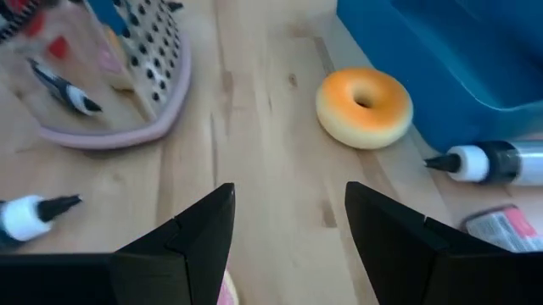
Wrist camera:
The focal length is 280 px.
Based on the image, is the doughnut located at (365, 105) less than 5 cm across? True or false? False.
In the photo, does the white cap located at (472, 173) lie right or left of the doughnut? right
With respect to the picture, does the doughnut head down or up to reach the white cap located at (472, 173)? down
